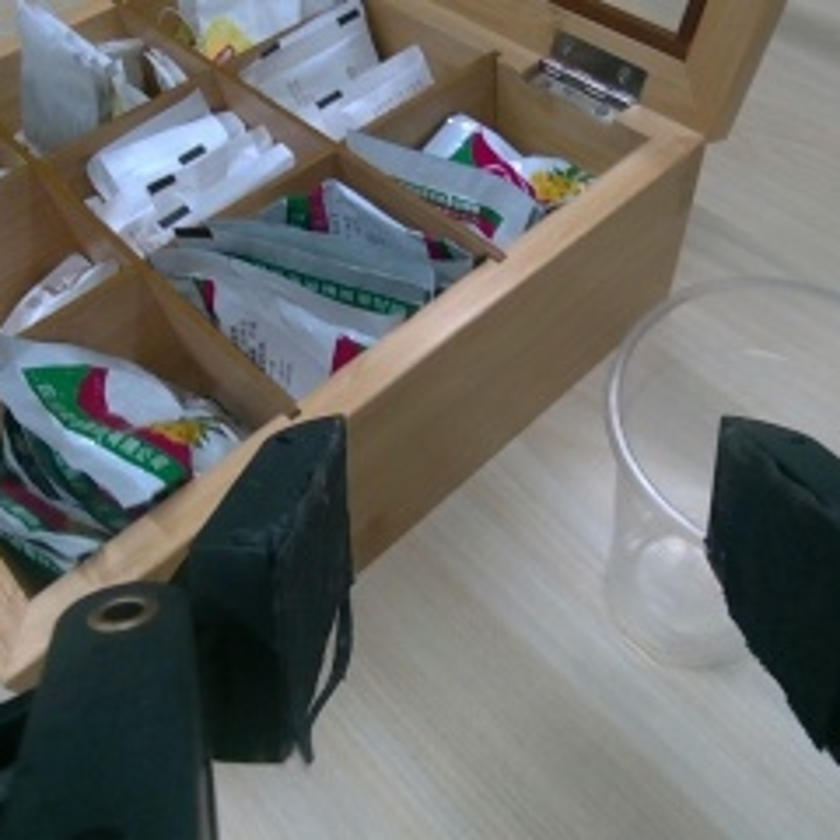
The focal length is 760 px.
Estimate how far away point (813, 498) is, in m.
0.078
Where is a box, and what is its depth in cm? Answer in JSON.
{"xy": [442, 393], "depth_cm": 20.5}
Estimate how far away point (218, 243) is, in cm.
20.6
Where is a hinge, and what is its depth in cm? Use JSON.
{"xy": [586, 75], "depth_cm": 25.0}
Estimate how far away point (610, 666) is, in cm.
21.6
